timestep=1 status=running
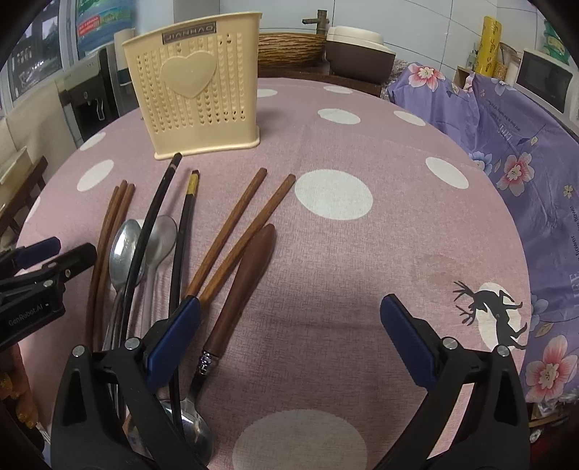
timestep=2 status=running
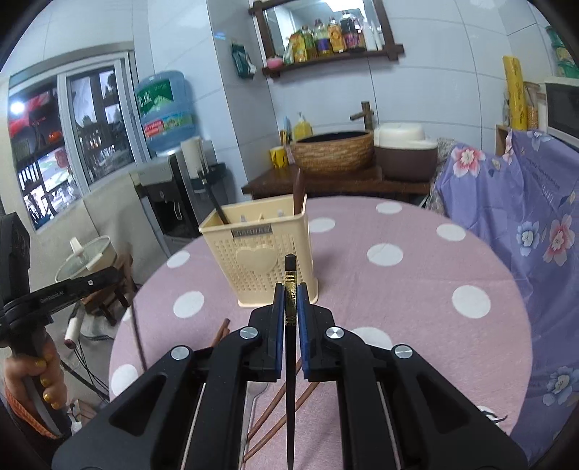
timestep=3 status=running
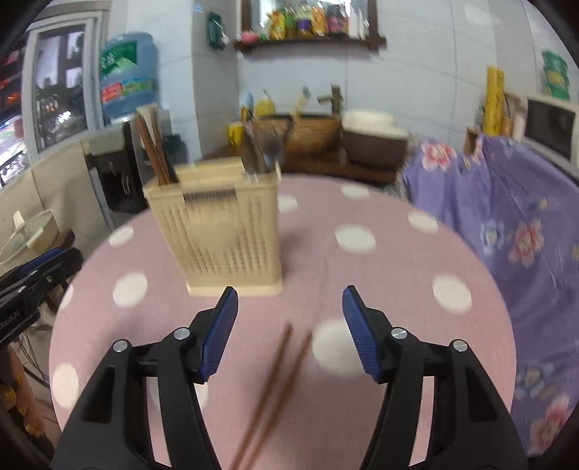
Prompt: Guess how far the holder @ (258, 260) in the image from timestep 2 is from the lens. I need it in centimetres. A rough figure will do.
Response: 29 cm

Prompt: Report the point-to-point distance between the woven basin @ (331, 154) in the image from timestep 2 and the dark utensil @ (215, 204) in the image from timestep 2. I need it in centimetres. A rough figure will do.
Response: 58 cm

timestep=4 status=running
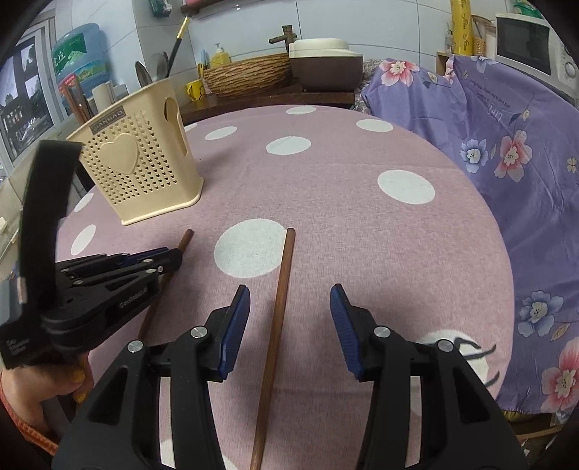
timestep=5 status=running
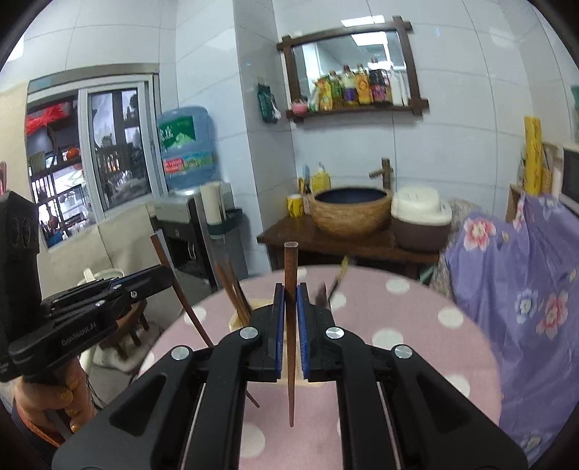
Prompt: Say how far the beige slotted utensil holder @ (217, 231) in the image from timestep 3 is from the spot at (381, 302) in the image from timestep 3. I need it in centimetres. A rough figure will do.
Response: 22 cm

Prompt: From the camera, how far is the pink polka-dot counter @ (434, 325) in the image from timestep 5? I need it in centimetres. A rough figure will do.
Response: 40 cm

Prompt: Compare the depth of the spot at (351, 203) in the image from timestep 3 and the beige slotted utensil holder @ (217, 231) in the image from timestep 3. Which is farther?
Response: The spot at (351, 203) in the image from timestep 3

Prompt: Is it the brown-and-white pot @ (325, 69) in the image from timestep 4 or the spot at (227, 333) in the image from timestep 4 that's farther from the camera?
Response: The brown-and-white pot @ (325, 69) in the image from timestep 4

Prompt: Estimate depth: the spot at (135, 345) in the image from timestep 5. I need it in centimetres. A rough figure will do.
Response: 55 cm

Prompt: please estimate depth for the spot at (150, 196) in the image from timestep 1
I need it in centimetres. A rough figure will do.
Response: 18 cm

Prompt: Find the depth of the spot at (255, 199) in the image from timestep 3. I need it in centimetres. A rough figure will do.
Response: 20 cm

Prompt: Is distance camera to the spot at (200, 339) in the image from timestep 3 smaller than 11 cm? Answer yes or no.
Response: Yes

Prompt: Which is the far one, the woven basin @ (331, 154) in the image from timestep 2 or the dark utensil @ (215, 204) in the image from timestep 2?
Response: The woven basin

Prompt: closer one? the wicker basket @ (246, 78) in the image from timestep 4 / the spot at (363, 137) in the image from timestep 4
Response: The spot at (363, 137) in the image from timestep 4

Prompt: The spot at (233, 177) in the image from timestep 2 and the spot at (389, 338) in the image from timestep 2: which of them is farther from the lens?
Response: The spot at (233, 177) in the image from timestep 2

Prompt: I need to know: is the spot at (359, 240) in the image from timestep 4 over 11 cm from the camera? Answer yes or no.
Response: Yes

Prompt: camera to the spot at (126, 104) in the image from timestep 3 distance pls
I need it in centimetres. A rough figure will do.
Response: 60 cm

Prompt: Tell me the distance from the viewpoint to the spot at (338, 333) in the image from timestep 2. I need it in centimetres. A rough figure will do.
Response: 7 cm

